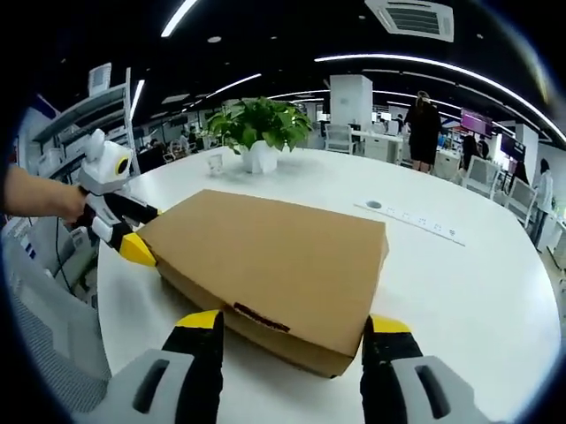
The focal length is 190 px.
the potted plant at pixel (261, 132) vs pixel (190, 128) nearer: the potted plant at pixel (261, 132)
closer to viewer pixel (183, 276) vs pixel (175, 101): pixel (183, 276)
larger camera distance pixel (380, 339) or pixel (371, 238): pixel (371, 238)
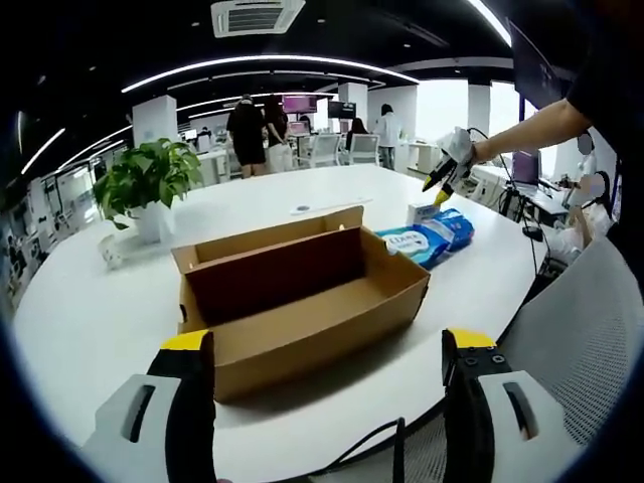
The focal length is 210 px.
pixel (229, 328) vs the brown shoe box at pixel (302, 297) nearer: pixel (229, 328)
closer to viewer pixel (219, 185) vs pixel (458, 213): pixel (458, 213)
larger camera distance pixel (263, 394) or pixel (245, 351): pixel (245, 351)
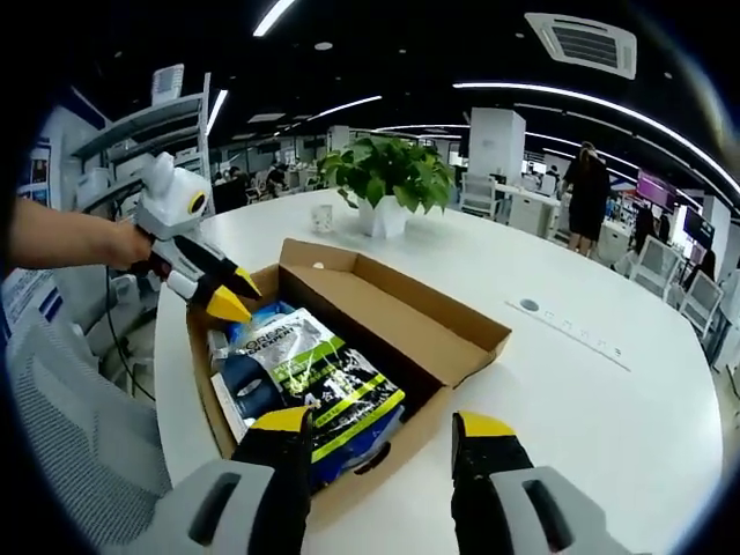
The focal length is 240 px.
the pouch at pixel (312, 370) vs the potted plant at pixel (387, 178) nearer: the pouch
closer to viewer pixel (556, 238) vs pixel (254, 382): pixel (254, 382)
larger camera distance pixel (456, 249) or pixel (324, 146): pixel (324, 146)
